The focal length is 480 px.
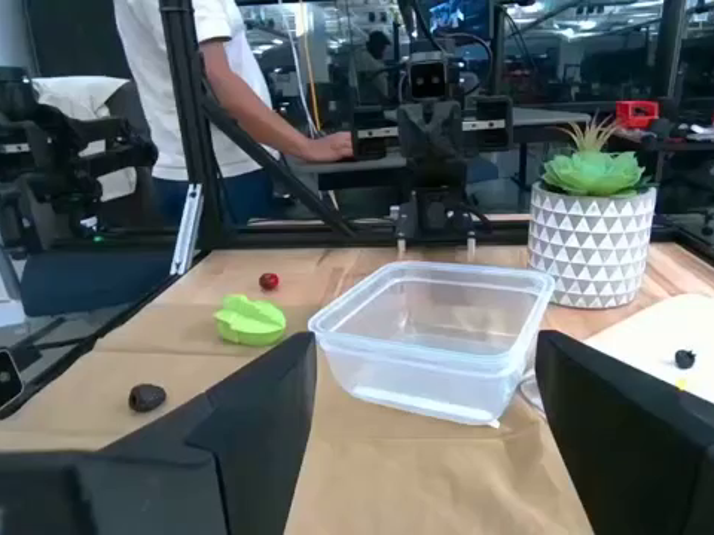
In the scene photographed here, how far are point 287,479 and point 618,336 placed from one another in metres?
0.42

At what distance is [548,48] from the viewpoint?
11.844 ft

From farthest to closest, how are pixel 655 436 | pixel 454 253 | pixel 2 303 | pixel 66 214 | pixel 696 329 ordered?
pixel 2 303 → pixel 66 214 → pixel 454 253 → pixel 696 329 → pixel 655 436

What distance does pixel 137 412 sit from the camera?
1.311 feet

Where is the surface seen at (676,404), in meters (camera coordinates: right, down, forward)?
(0.046, 0.020, 0.067)

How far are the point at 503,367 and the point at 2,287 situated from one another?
3.50m

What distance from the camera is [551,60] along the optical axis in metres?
3.62

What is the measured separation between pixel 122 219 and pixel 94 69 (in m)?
2.44

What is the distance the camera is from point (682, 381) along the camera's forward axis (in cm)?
35.4

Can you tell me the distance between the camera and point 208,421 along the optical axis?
0.07m

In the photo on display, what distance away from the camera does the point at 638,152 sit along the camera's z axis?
234.6 cm

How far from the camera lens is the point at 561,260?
51.6 cm

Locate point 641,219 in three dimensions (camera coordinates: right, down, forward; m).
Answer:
(0.299, -0.051, 0.485)

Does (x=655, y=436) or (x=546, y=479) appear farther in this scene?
(x=546, y=479)

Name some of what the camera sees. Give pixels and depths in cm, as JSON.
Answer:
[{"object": "empty tupperware", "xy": [432, 335], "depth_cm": 48.7}]

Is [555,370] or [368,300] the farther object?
[368,300]

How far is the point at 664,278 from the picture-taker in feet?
1.92

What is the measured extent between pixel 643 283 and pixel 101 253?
836mm
